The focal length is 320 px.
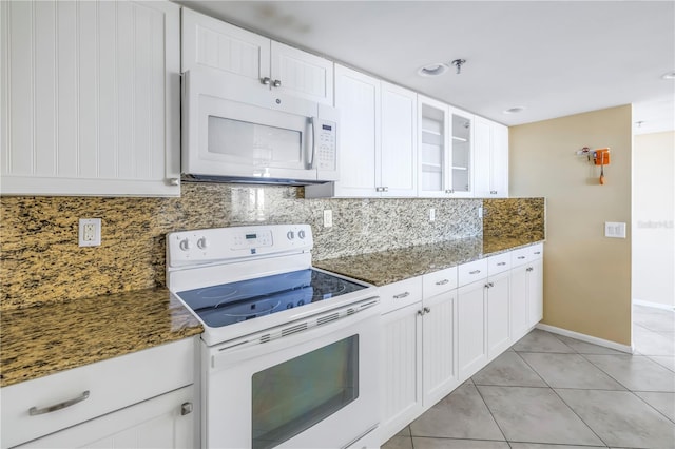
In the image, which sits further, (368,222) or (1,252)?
(368,222)

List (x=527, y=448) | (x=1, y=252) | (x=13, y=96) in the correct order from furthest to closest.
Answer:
(x=527, y=448) > (x=1, y=252) > (x=13, y=96)

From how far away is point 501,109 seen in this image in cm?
289

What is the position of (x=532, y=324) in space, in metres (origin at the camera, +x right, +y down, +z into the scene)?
(1.91, 0.98, 3.17)

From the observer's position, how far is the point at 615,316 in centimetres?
293

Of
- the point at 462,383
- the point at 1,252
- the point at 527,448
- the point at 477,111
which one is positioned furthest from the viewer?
the point at 477,111

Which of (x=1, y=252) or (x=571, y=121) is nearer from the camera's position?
(x=1, y=252)

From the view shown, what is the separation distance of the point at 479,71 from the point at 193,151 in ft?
6.00

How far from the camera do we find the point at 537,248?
323 cm

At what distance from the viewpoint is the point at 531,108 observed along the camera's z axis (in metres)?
2.89

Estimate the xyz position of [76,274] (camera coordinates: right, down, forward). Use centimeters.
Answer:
(-109, 21, 135)

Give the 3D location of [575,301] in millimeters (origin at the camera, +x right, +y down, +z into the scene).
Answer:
(2335, 761, 3168)

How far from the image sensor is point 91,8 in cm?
116

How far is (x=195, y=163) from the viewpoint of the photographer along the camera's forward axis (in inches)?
50.4

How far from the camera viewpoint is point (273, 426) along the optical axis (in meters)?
1.21

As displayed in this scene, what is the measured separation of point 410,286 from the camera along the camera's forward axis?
1.79 m

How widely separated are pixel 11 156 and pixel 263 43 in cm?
110

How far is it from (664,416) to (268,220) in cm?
275

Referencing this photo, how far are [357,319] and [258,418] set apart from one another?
0.54 metres

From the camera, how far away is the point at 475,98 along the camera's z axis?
8.47ft

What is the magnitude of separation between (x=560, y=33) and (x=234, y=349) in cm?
211

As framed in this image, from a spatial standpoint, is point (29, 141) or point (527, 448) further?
point (527, 448)

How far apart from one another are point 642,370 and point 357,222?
2599 millimetres
